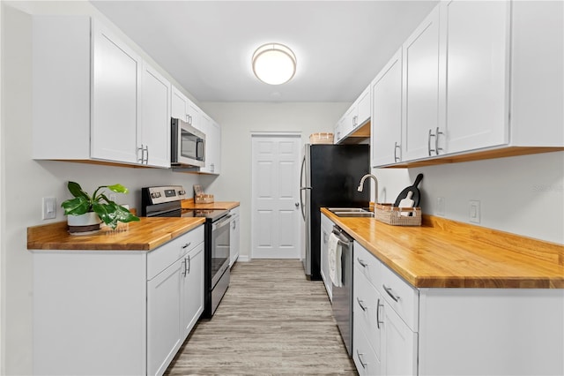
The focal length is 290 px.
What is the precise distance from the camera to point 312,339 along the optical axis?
2.27 metres

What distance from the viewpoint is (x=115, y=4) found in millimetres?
2109

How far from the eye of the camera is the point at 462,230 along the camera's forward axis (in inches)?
69.6

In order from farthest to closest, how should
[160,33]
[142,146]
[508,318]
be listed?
1. [160,33]
2. [142,146]
3. [508,318]

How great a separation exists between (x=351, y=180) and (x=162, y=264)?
2.59 metres

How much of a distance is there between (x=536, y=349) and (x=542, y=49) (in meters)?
1.04

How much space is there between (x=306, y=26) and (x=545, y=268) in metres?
2.27

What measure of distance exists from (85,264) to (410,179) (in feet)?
8.29

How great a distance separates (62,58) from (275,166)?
3.43 metres

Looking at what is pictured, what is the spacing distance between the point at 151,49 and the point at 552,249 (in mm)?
3340

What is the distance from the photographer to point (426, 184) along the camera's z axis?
7.55 feet

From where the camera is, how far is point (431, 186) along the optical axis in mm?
2225

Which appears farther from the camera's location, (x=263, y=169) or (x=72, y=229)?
(x=263, y=169)

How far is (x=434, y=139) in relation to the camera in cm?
149

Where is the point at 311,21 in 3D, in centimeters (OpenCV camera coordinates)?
(24, -136, 235)

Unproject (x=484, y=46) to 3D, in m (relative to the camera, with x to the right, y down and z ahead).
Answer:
(0.79, -0.56, 1.13)

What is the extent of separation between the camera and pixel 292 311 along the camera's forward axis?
2777 mm

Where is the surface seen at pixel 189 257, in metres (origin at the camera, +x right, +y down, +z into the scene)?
(-0.70, 0.53, 2.20)

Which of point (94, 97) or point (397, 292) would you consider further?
point (94, 97)

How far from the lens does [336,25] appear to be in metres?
2.39

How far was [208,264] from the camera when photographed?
258 cm

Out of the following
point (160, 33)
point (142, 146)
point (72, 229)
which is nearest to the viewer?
point (72, 229)

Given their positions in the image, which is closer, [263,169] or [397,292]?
[397,292]
